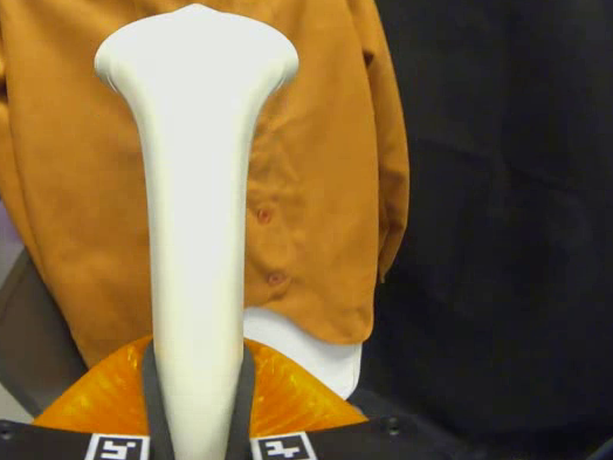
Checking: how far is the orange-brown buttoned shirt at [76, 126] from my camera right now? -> 29.5 cm
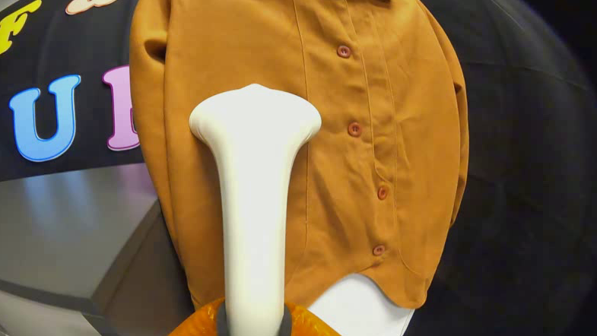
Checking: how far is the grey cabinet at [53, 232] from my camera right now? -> 11.4 cm
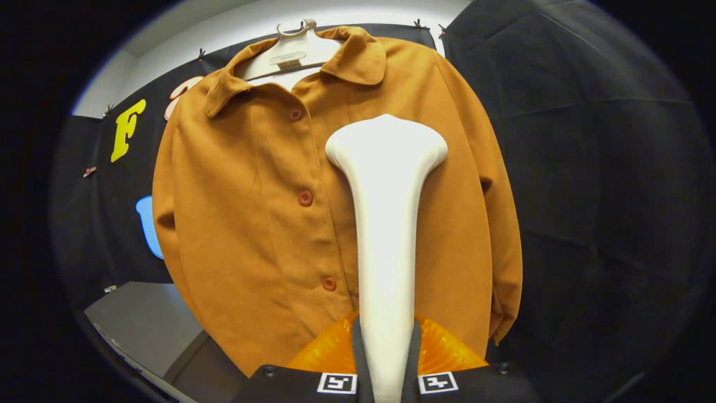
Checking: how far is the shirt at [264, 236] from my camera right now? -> 23.8 cm
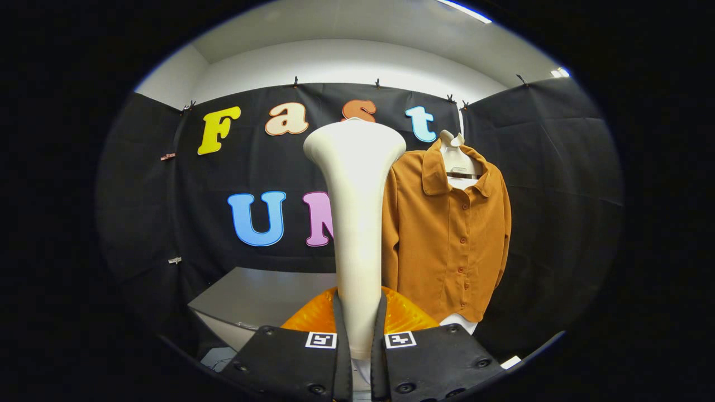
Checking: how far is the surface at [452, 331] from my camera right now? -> 5.9 cm
